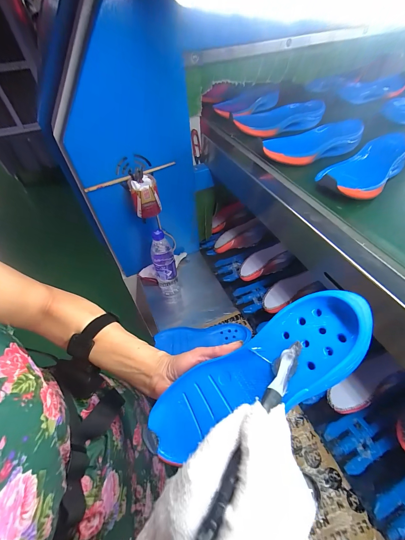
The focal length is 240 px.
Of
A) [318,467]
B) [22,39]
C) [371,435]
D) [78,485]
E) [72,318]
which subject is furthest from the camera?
[22,39]

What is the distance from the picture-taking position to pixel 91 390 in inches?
13.69

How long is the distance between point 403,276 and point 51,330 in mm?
489

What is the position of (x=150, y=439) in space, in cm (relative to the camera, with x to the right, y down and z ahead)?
(-5.6, 18.0, 25.7)

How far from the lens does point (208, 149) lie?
2.134 feet

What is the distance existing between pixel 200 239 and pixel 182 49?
0.55 metres

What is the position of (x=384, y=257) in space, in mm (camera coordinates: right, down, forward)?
(254, -17, 337)

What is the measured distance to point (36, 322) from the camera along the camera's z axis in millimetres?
344

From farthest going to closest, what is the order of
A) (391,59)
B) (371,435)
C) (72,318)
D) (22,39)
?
(22,39) > (391,59) > (371,435) > (72,318)

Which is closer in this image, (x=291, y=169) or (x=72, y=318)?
(x=72, y=318)

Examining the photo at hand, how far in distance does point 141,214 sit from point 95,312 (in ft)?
1.03

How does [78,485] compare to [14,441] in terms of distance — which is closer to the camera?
[14,441]

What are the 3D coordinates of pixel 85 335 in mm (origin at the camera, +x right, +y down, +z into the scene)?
(-167, 92, 342)

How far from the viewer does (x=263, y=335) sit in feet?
0.84

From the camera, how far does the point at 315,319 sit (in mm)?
245

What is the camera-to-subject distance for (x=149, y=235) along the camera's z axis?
737 mm

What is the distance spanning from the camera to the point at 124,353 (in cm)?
32.9

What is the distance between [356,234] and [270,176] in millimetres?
219

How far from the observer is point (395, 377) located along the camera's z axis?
55.3 cm

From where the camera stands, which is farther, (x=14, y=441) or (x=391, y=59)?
(x=391, y=59)

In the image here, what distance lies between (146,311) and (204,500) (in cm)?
72.7

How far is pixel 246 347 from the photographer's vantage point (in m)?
0.26

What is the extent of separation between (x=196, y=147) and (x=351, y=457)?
81.6cm
